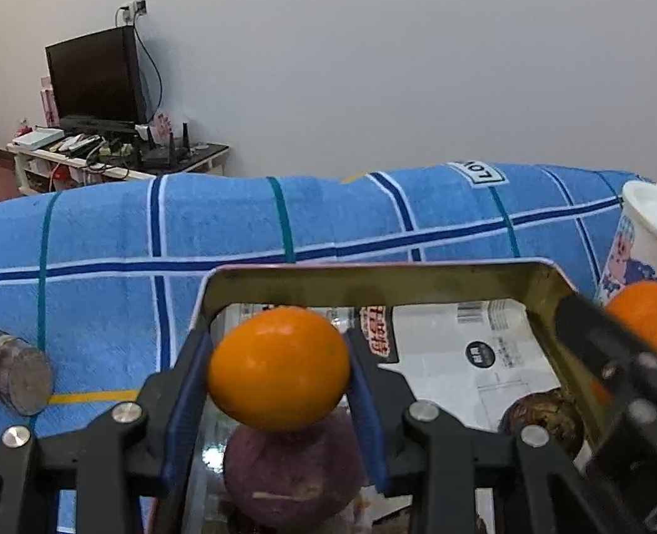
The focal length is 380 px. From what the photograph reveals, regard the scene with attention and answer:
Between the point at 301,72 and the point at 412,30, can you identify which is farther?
the point at 301,72

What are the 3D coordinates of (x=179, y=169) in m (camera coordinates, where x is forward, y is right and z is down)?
(1.226, -0.515, -0.337)

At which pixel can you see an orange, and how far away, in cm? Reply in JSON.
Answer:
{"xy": [277, 367], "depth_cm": 9.1}

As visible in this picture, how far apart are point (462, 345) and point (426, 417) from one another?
0.14 metres

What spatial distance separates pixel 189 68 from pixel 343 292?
1459 millimetres

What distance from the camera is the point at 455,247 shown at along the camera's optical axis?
0.23m

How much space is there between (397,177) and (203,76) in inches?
53.07

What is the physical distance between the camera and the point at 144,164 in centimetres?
120.1

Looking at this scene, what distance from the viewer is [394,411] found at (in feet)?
0.27

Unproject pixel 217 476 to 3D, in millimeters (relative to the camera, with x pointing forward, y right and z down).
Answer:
(139, -44, 90)

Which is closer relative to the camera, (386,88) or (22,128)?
(386,88)

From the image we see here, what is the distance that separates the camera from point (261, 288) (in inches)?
7.66

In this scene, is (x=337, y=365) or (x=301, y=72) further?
(x=301, y=72)

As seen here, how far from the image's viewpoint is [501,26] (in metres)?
0.82

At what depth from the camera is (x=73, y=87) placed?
141.7cm

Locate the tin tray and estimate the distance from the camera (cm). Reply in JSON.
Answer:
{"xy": [373, 275], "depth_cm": 19.9}

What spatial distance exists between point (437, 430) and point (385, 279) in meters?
0.13

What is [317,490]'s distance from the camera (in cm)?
10.2

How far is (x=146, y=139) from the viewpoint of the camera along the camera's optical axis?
1.32 m
